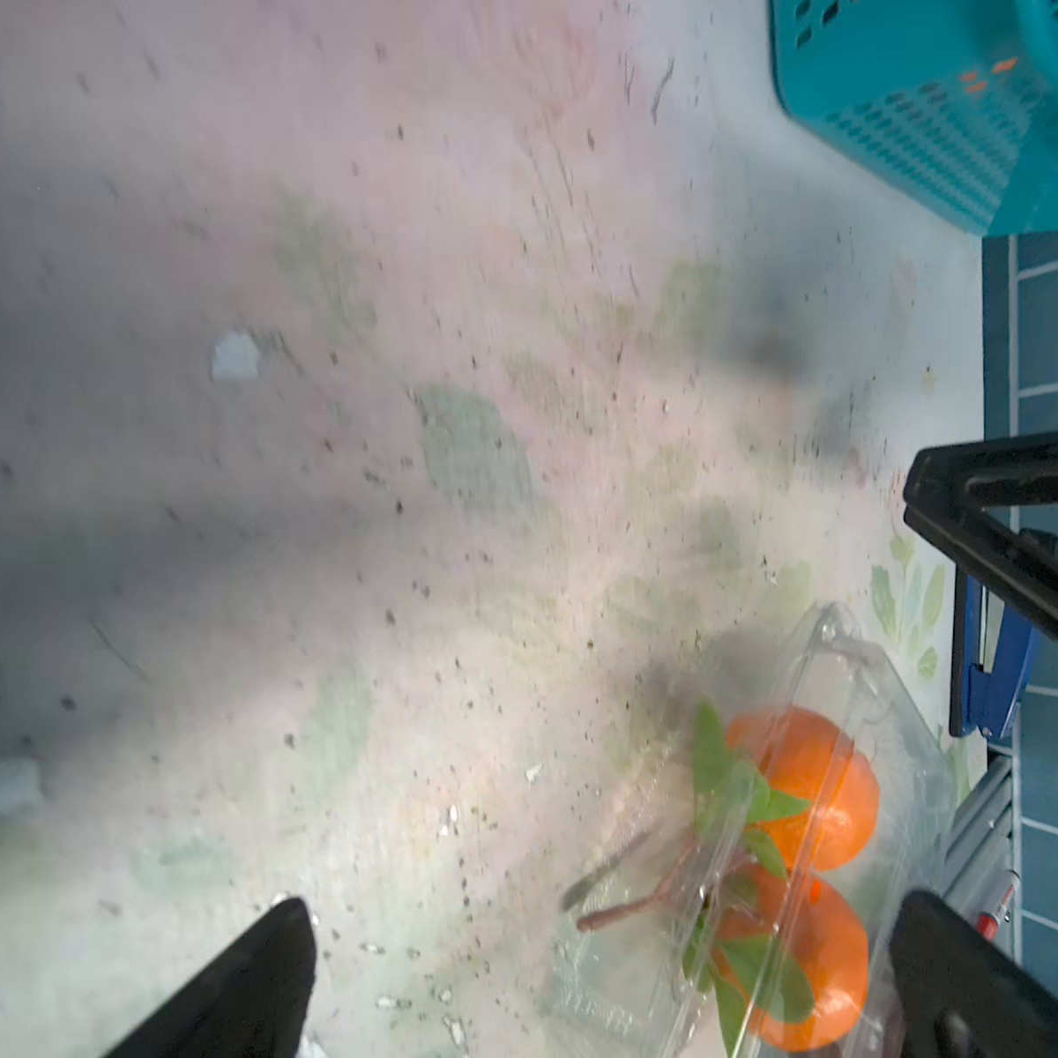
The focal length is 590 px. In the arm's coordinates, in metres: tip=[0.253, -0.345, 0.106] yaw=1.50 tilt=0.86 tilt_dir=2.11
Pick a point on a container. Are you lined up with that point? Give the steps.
Container: at (626, 997)
Spot straight below the gripper: (376, 757)
Offset right in the picture ≈ 0.095 m
Offset up in the picture ≈ -0.110 m
Picture right, in the arm's axes = (cos(yaw), sin(yaw)) = (cos(1.50), sin(1.50)) = (0.071, 0.997)
Picture up, in the arm's axes = (-sin(yaw), cos(yaw)) = (-0.997, 0.071)
Move = offset right × picture right + offset up × picture up = 0.095 × (0.071, 0.997) + (-0.110) × (-0.997, 0.071) = (0.116, 0.087) m
Target = tip + move = (0.253, -0.345) + (0.116, 0.087) = (0.369, -0.258) m
Length of the move = √(0.116² + 0.087²) = 0.145 m
Lined up (within 0.02 m)? 0.145 ≥ 0.02, so no
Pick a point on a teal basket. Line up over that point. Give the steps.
Teal basket: at (1002, 104)
Spot straight below the gripper: (376, 757)
Offset right in the picture ≈ 0.238 m
Offset up in the picture ≈ 0.232 m
Picture right, in the arm's axes = (cos(yaw), sin(yaw)) = (cos(1.50), sin(1.50)) = (0.071, 0.997)
Picture up, in the arm's axes = (-sin(yaw), cos(yaw)) = (-0.997, 0.071)
Move = offset right × picture right + offset up × picture up = 0.238 × (0.071, 0.997) + 0.232 × (-0.997, 0.071) = (-0.214, 0.254) m
Target = tip + move = (0.253, -0.345) + (-0.214, 0.254) = (0.039, -0.091) m
Length of the move = √((-0.214)² + 0.254²) = 0.332 m
Lined up before the move (within 0.02 m)? 0.332 ≥ 0.02, so no
